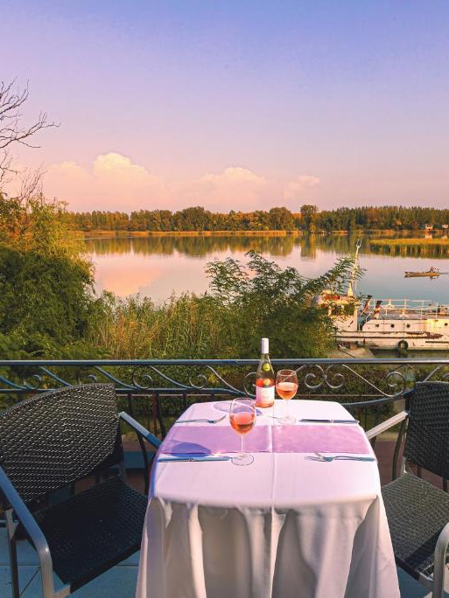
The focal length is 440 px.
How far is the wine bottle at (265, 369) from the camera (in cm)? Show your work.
Endpoints: (265, 337), (265, 408)
True size ≈ 30.8 cm
Apparent size = 408 - 337 = 71 px
Distance = focal length × true size / apparent size = 440 × 30.8 / 71 = 190.9 cm
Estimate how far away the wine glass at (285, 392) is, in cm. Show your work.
Endpoints: (287, 369), (287, 422)
True size ≈ 23.8 cm
Apparent size = 422 - 369 = 53 px
Distance = focal length × true size / apparent size = 440 × 23.8 / 53 = 197.6 cm
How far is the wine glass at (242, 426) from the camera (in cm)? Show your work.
Endpoints: (242, 399), (242, 465)
True size ≈ 24.1 cm
Apparent size = 465 - 399 = 66 px
Distance = focal length × true size / apparent size = 440 × 24.1 / 66 = 160.7 cm
